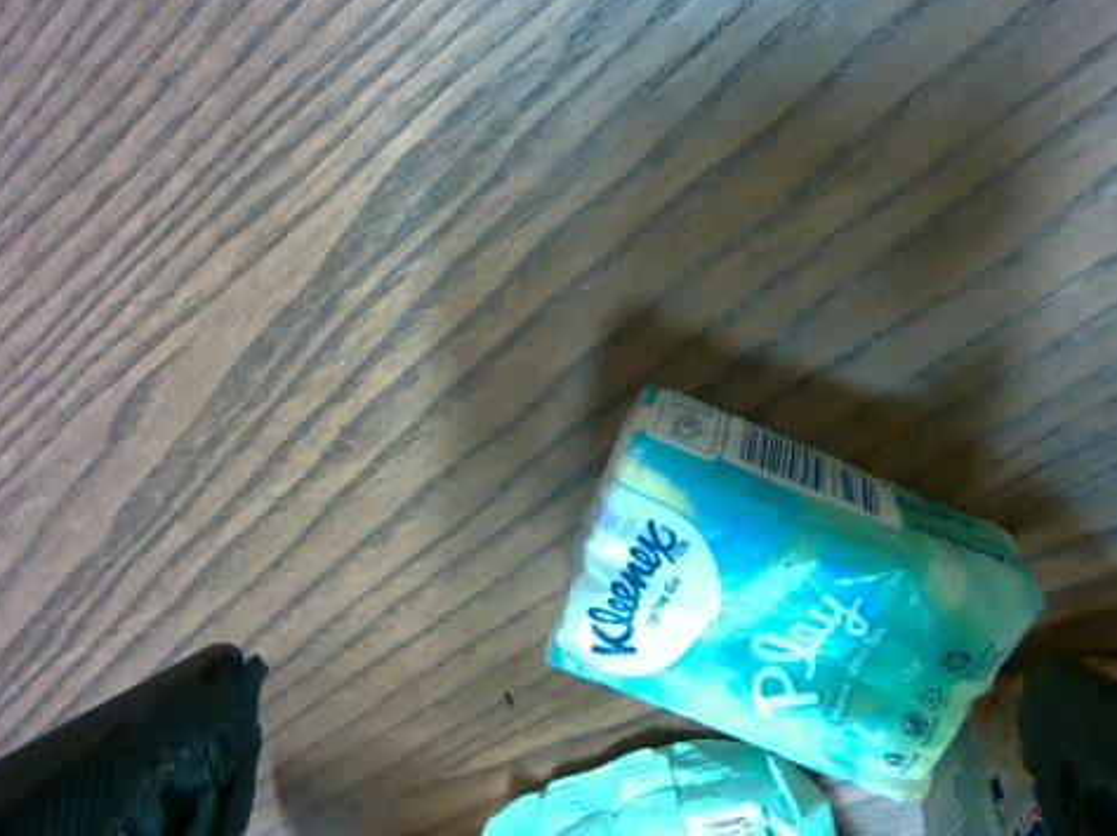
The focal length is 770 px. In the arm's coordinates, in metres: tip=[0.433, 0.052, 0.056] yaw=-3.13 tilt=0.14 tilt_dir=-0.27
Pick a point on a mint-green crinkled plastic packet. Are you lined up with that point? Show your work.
Mint-green crinkled plastic packet: at (797, 604)
Going straight down, the gripper lands at: (685, 541)
Gap right in the picture ≈ 0.019 m
Gap up in the picture ≈ -0.010 m
Picture right, in the arm's axes = (cos(yaw), sin(yaw)) = (cos(-3.13), sin(-3.13)) = (-1.000, -0.012)
Picture up, in the arm's axes = (-sin(yaw), cos(yaw)) = (0.012, -1.000)
Move = gap right * picture right + gap up * picture up = 0.019 * (-1.000, -0.012) + (-0.010) * (0.012, -1.000) = (-0.019, 0.010) m
Target = tip + move = (0.433, 0.052) + (-0.019, 0.010) = (0.414, 0.062) m
Length of the move = sqrt((-0.019)^2 + 0.010^2) = 0.021 m
Lined up (within 0.02 m)? 0.021 >= 0.02, so no
